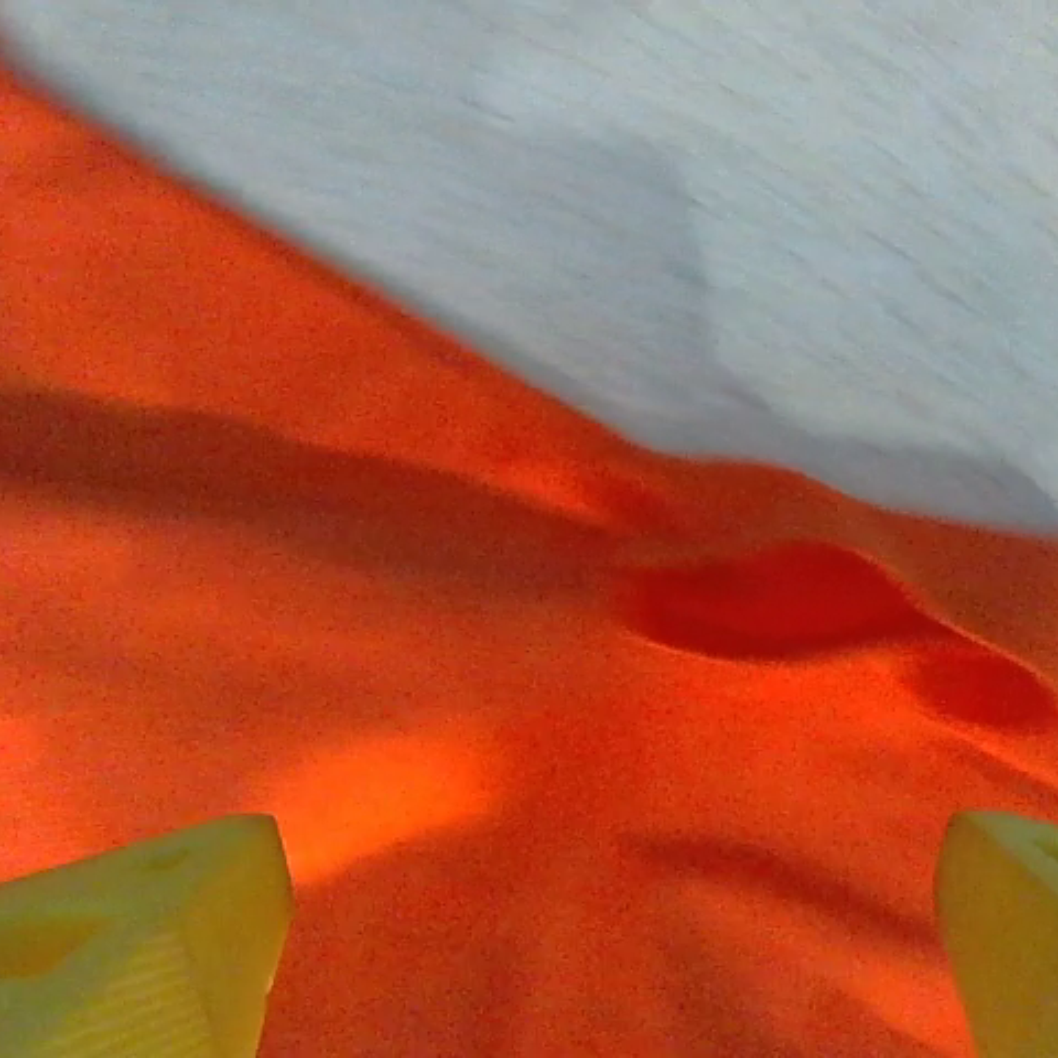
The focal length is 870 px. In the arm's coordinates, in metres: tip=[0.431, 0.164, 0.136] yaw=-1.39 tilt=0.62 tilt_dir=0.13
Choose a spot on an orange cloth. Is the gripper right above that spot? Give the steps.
Orange cloth: pixel (611, 728)
Where the gripper would land: (591, 756)
Offset right in the image ≈ 0.005 m
Offset up in the image ≈ 0.006 m
Image right, in the arm's axes = (cos(yaw), sin(yaw)) = (cos(-1.39), sin(-1.39)) = (0.180, -0.984)
Image up, in the arm's axes = (-sin(yaw), cos(yaw)) = (0.984, 0.180)
Move = offset right × image right + offset up × image up = 0.005 × (0.180, -0.984) + 0.006 × (0.984, 0.180) = (0.007, -0.004) m
New position = tip + move = (0.431, 0.164) + (0.007, -0.004) = (0.438, 0.160) m
Length of the move = √(0.007² + (-0.004)²) = 0.008 m
Lined up (within 0.02 m)? 0.008 < 0.02, so yes
